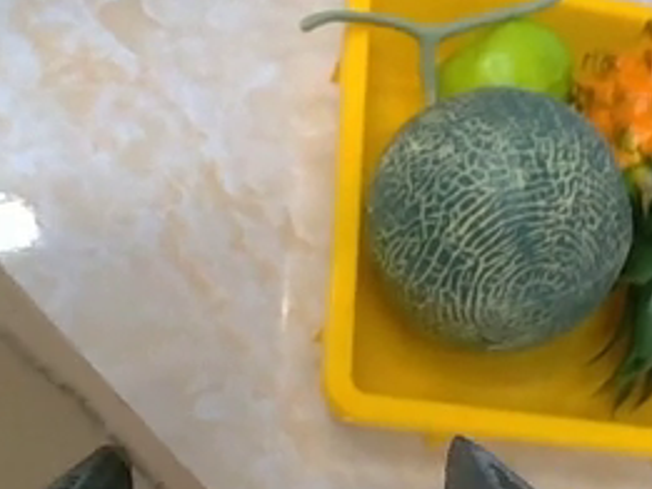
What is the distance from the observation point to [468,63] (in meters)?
0.50

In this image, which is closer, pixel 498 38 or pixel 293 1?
pixel 498 38

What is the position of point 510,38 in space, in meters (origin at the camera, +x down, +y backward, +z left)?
(-0.101, -0.498, -0.091)

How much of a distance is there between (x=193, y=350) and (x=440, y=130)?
155 mm

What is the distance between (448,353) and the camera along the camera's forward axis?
0.49 m

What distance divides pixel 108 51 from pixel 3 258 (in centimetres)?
12.9

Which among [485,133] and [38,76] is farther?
[38,76]

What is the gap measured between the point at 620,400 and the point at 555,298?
106mm

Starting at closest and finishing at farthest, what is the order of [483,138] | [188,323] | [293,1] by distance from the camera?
[483,138], [188,323], [293,1]

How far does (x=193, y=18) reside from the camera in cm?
54.3

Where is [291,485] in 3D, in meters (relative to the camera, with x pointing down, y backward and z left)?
(0.112, -0.448, 0.016)

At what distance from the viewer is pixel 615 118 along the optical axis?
1.574ft

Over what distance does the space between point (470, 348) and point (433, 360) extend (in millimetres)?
55

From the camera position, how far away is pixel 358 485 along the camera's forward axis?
0.46 m

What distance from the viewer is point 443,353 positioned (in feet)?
1.61

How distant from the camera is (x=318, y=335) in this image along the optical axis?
48.2cm

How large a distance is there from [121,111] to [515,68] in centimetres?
20.0

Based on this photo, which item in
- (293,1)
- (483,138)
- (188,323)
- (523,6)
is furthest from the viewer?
(293,1)

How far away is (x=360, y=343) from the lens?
1.581ft

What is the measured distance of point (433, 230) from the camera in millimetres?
405

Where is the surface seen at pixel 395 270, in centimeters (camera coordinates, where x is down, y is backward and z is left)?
(1.2, -42.5, -3.0)

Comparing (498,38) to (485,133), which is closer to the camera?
(485,133)
